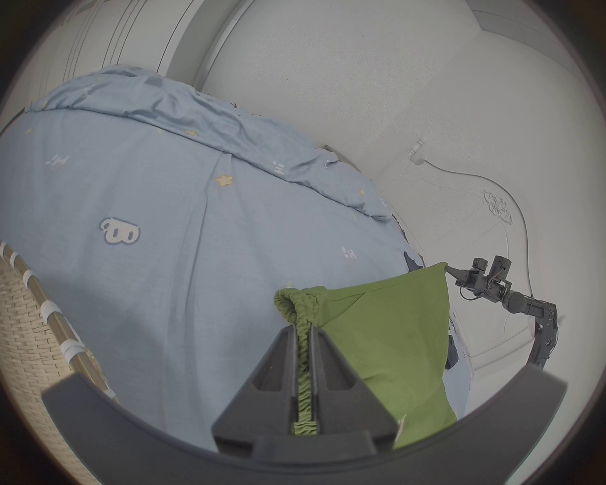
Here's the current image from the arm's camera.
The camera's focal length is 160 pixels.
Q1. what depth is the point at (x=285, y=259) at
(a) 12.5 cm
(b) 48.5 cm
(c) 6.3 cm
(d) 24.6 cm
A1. d

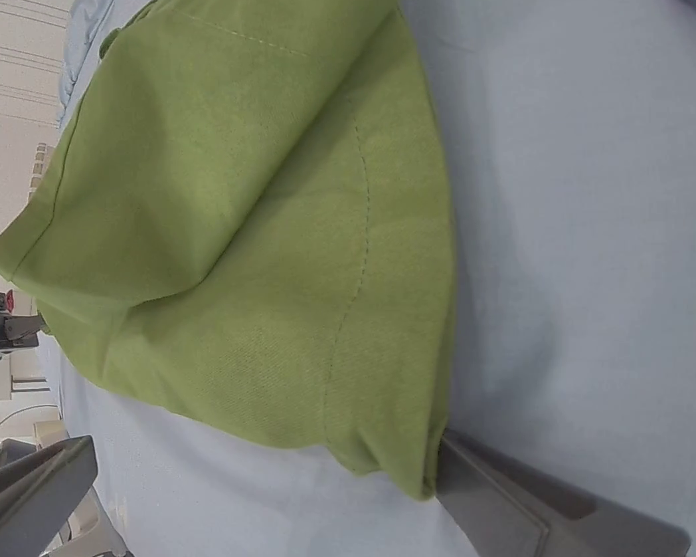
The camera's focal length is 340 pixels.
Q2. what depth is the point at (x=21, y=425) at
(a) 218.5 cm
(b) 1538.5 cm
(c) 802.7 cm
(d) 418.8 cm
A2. a

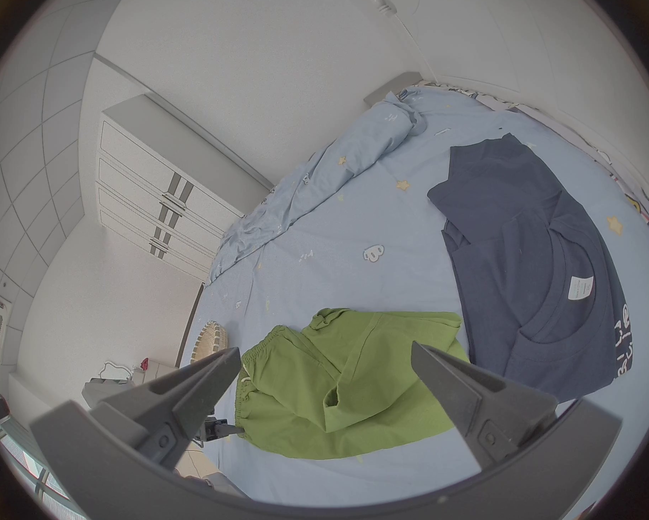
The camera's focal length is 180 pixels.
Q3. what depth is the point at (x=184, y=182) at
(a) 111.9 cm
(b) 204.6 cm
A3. a

